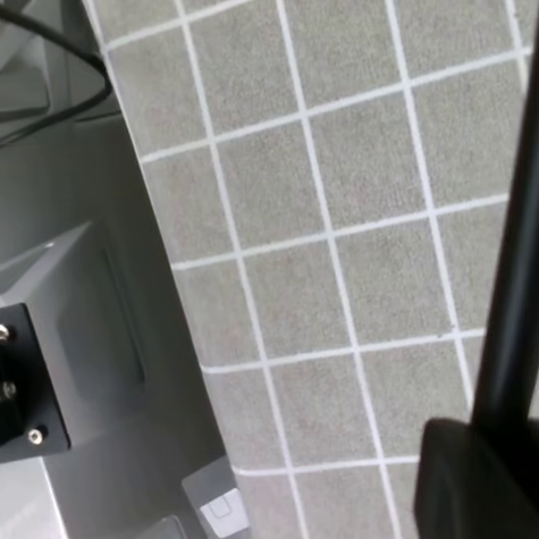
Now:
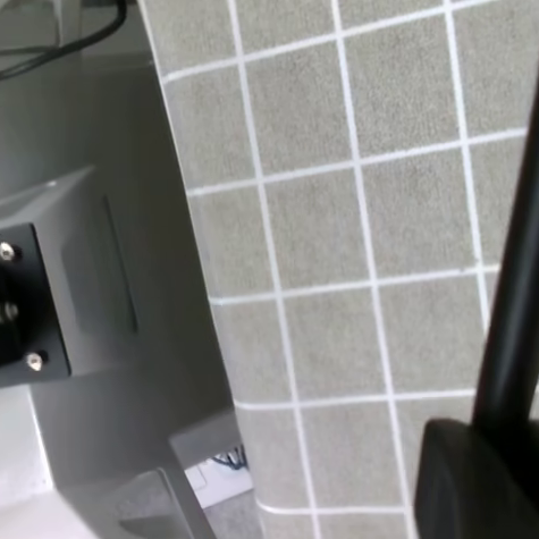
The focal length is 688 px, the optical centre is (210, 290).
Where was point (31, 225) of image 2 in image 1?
[23, 305]
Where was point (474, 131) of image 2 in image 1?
[440, 201]
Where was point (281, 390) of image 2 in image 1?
[275, 456]
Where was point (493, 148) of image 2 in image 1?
[459, 217]
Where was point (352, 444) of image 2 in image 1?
[346, 506]
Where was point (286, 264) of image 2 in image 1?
[270, 334]
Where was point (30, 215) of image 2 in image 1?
[23, 291]
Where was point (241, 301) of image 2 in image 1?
[229, 370]
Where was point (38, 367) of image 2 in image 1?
[38, 441]
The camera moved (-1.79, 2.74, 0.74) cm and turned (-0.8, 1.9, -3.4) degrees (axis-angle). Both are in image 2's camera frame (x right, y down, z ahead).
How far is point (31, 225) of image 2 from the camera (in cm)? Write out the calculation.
In image 1: (23, 305)
Lens distortion: small
Corrected for the turn = (23, 305) rotated by (0.8, -1.9, 3.4) degrees = (-2, 284)
Parallax in y = 284 - 225 = 59 px
Pixels from centre = 284 - 290 = -6 px
Depth = (focal length × move down - pixels from centre × move ahead) / parallax = (688 × 2.74 - (-6) × 0.74) / 59 = (1885.12 - (-4.44)) / 59 = 1889.56 / 59 = 32.0 cm
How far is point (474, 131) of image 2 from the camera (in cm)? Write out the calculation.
In image 1: (440, 201)
Lens distortion: small
Corrected for the turn = (440, 201) rotated by (0.8, -1.9, 3.4) degrees = (420, 205)
Parallax in y = 205 - 131 = 74 px
Pixels from centre = 205 - 290 = -85 px
Depth = (focal length × move down - pixels from centre × move ahead) / parallax = (688 × 2.74 - (-85) × 0.74) / 74 = (1885.12 - (-62.9)) / 74 = 1948.02 / 74 = 26.3 cm
